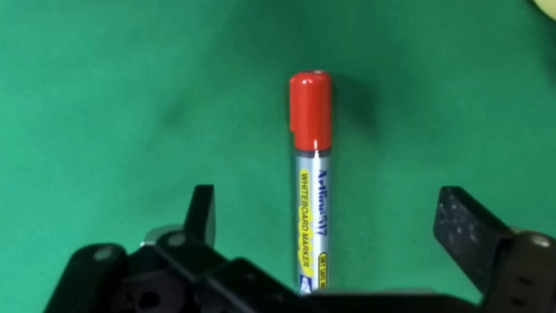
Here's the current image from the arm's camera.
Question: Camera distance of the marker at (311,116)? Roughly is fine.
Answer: Maybe 20 centimetres.

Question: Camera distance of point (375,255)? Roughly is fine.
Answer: Maybe 24 centimetres.

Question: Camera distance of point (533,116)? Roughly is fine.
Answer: Maybe 22 centimetres.

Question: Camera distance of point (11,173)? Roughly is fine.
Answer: Maybe 20 centimetres.

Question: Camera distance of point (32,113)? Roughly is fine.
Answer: Maybe 19 centimetres.

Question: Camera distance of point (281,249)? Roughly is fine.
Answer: Maybe 23 centimetres.

